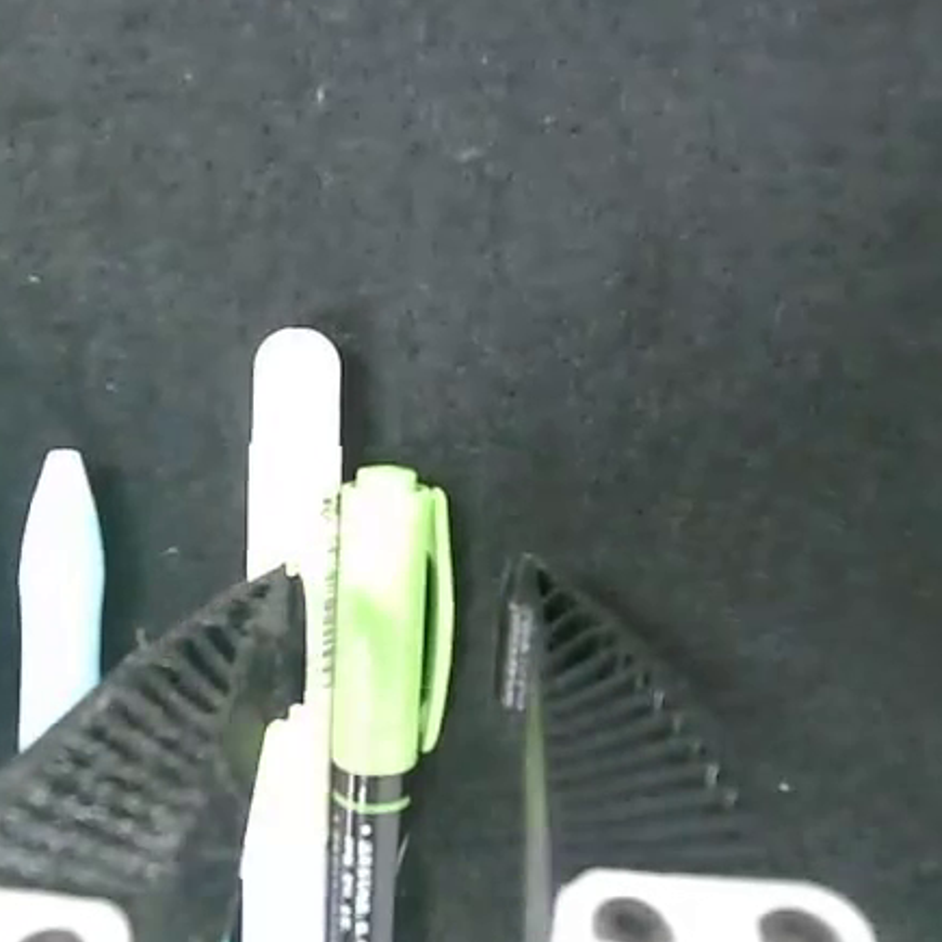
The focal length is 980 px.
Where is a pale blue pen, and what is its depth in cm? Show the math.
Location: (57, 592)
Opposite edges: (20, 599), (102, 599)
Size in pixels = 102 - 20 = 82 px
Actual size ≈ 1.1 cm
Distance = focal length * actual size / size in pixels = 980 * 1.1 / 82 = 13.1 cm
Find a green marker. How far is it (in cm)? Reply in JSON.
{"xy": [384, 613], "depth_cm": 13.3}
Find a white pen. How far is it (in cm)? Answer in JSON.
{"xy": [293, 427], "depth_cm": 13.3}
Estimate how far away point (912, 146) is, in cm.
12.5
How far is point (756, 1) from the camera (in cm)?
12.4
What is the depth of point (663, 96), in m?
0.127
